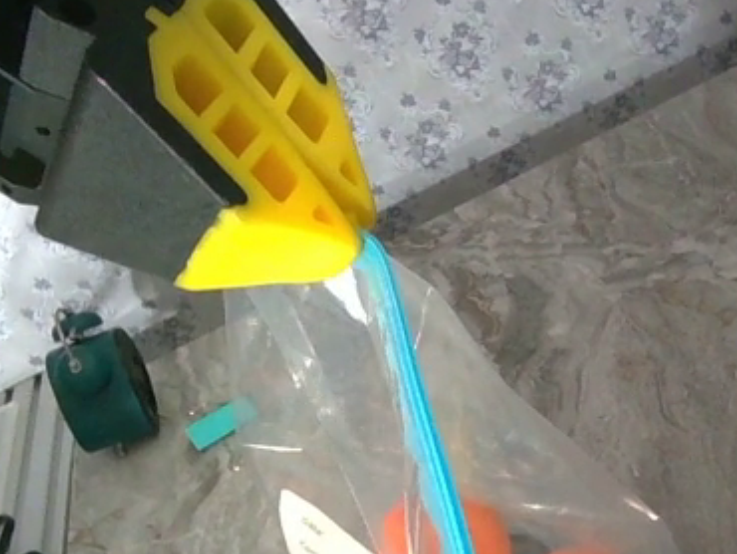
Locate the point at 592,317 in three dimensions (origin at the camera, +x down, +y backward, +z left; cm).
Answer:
(2.7, -51.1, -15.1)

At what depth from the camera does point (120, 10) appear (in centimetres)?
15.3

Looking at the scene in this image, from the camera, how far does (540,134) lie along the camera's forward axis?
0.71 m

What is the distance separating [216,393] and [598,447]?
0.31 meters

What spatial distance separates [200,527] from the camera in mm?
531

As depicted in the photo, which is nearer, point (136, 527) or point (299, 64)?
point (299, 64)

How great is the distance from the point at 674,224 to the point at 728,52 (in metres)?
0.26

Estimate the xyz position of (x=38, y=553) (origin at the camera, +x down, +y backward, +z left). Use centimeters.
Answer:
(19.9, -57.5, 23.5)

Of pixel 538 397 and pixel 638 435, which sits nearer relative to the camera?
pixel 638 435

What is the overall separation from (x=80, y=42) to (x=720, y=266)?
1.477 ft

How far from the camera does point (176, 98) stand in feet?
0.51

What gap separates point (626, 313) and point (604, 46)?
28.4cm

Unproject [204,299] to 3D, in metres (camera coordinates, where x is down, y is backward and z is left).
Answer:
(0.023, -0.742, 0.149)

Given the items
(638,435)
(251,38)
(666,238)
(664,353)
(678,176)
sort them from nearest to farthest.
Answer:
1. (251,38)
2. (638,435)
3. (664,353)
4. (666,238)
5. (678,176)

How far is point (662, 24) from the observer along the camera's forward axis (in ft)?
2.20

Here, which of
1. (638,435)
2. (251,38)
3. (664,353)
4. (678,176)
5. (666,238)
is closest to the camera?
(251,38)

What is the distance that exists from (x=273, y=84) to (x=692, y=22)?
23.94 inches

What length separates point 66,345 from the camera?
580mm

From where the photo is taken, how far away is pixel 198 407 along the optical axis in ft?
2.03

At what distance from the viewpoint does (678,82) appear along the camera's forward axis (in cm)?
70.5

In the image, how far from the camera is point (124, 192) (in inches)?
6.47

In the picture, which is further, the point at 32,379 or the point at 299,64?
the point at 32,379

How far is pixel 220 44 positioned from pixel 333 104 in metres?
0.03
